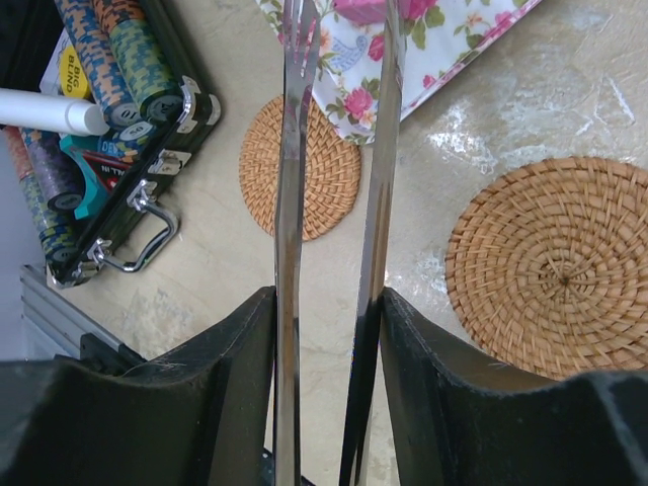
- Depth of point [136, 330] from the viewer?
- 41.2 cm
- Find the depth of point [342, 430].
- 26.9 cm
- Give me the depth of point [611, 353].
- 17.2 cm
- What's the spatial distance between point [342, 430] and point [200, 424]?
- 23.2 cm
